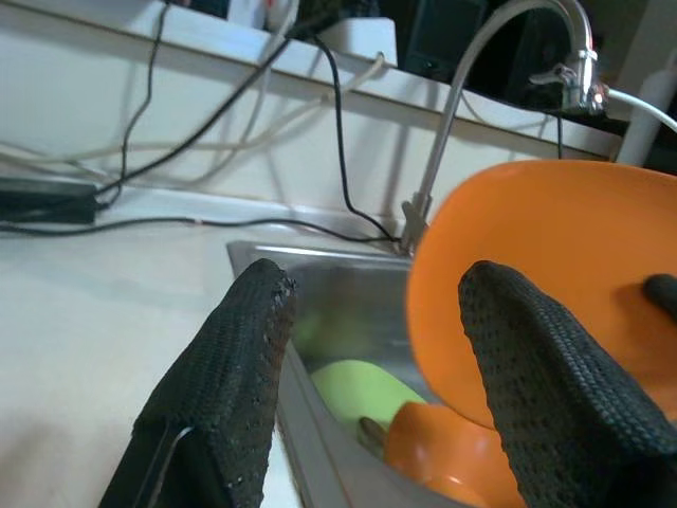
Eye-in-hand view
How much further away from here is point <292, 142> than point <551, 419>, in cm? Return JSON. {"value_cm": 49.8}
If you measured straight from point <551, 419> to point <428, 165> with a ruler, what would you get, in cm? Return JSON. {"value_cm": 54.7}
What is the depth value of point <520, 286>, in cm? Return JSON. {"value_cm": 8.5}
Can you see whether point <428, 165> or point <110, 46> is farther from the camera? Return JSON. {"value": "point <428, 165>"}
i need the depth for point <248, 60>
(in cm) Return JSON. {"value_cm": 47.9}
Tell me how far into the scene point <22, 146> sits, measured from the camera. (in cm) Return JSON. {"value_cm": 45.9}
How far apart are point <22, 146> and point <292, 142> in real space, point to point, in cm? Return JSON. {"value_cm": 29.9}
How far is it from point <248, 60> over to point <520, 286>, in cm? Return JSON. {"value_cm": 47.7}
